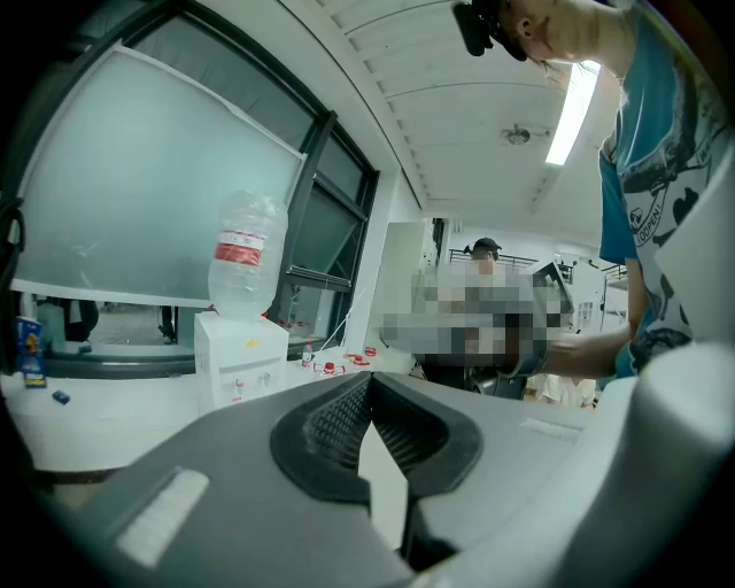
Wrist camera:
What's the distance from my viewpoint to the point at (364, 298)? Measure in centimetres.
Approximately 179.9 centimetres.
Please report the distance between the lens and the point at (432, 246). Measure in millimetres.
Approximately 1957 millimetres.
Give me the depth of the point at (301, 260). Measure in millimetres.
Approximately 1487 millimetres.
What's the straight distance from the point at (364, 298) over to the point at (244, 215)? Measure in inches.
Approximately 56.0 inches.
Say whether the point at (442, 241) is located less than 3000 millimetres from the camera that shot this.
Nope.
